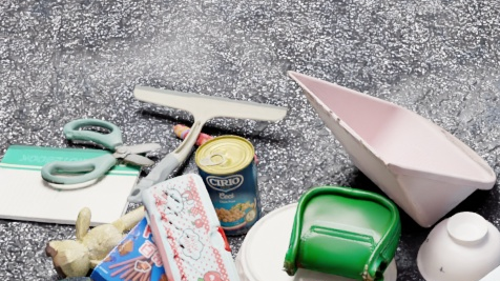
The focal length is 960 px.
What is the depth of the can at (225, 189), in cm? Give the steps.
Edges: (212, 137), (250, 227)
Real size ~ 12.7 cm
Size in pixels = sqrt((250 - 212)**2 + (227 - 137)**2) = 98 px
Depth = focal length * real size / size in pixels = 960 * 12.7 / 98 = 124.4 cm
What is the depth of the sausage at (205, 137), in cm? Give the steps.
Edges: (172, 128), (259, 157)
Real size ~ 13.2 cm
Size in pixels = sqrt((259 - 172)**2 + (157 - 128)**2) = 92 px
Depth = focal length * real size / size in pixels = 960 * 13.2 / 92 = 137.7 cm
